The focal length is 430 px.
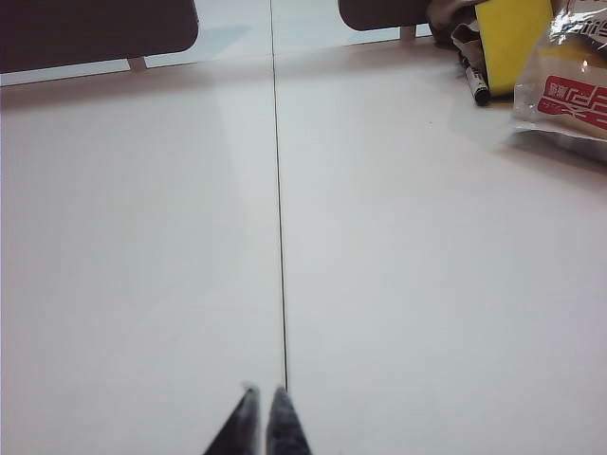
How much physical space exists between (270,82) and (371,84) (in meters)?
0.130

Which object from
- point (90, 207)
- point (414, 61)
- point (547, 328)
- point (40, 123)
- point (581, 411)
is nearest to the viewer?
point (581, 411)

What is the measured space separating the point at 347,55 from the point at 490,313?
47.2cm

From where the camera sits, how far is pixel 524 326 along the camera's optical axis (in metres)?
0.234

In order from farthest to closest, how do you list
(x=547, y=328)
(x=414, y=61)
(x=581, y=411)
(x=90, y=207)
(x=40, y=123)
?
(x=414, y=61) > (x=40, y=123) > (x=90, y=207) > (x=547, y=328) > (x=581, y=411)

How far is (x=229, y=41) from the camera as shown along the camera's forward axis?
0.721m

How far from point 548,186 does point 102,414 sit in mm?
333

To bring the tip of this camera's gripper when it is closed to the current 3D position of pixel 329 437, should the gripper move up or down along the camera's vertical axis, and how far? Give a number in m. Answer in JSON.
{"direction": "down", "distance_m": 0.059}

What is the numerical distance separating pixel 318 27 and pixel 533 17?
0.394 m

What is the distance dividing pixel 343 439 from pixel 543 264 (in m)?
0.165

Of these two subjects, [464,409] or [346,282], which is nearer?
[464,409]

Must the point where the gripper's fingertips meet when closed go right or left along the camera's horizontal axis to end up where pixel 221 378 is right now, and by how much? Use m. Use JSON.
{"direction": "left", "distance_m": 0.036}

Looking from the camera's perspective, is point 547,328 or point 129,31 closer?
point 547,328

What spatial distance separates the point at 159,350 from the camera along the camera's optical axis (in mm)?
242

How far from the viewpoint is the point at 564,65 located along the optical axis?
33.8cm

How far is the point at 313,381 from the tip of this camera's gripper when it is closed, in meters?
0.130

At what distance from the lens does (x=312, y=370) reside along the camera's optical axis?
22.3cm

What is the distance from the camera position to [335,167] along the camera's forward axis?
14.95 inches

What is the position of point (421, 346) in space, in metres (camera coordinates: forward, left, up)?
(0.229, -0.060, -0.064)

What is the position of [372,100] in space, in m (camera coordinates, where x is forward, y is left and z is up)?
(0.484, -0.071, 0.140)

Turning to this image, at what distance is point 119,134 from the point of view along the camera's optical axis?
473mm

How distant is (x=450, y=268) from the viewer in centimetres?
27.2

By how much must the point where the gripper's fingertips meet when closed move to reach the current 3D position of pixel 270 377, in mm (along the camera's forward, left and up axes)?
(127, 11, -41)

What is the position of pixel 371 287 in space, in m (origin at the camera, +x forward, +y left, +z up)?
(0.265, -0.038, -0.038)

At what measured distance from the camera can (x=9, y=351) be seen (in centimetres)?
25.1

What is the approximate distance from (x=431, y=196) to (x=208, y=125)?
0.261 m
